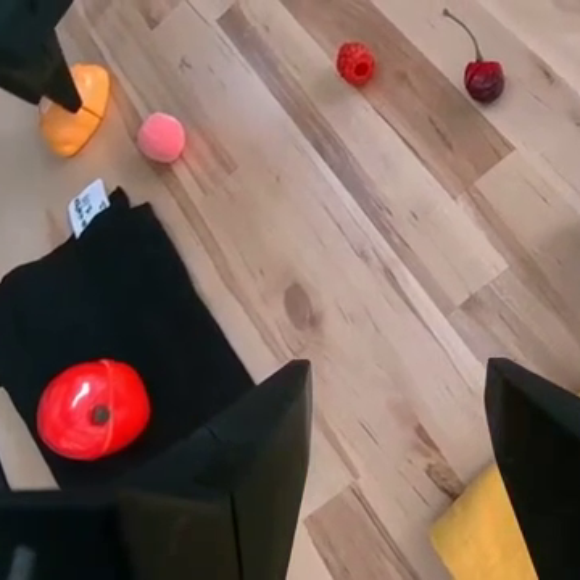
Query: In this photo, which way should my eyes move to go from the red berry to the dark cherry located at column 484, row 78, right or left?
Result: Right.
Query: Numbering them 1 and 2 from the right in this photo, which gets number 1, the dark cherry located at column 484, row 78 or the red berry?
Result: The dark cherry.
